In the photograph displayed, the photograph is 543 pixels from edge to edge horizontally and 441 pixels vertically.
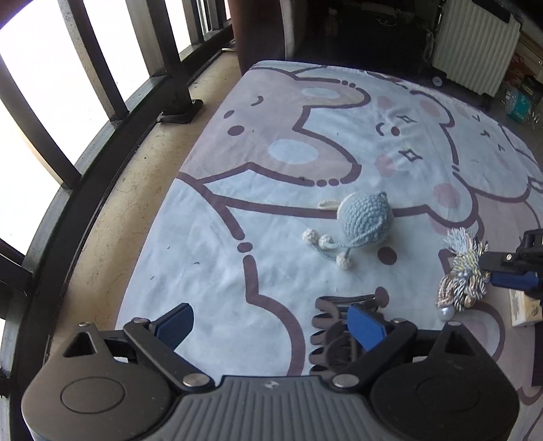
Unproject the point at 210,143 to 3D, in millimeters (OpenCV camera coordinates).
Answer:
(-87, -151, 339)

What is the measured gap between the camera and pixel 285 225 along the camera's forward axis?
0.265 m

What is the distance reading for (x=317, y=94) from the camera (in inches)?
14.81

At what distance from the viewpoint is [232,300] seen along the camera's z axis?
0.234m

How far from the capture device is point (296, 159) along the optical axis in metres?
0.306

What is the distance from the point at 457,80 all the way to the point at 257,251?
3.886ft

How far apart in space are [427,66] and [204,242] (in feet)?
3.642

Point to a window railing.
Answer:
(100, 76)

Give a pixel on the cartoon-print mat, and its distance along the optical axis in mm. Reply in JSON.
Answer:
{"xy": [238, 170], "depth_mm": 307}

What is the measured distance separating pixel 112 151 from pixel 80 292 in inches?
8.39

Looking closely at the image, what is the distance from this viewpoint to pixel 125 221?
0.350 meters

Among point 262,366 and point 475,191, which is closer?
point 262,366

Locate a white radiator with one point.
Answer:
(475, 44)

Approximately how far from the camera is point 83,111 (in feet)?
0.850

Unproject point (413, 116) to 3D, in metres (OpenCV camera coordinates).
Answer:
(0.252, -0.232, 0.350)

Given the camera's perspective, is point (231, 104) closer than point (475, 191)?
No

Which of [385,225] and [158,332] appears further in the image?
[385,225]

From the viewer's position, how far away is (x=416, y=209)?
26.3 cm

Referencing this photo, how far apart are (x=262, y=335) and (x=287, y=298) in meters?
0.041

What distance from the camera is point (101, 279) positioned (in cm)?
30.7

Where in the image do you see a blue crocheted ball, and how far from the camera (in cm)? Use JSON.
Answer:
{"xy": [366, 216], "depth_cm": 20.8}
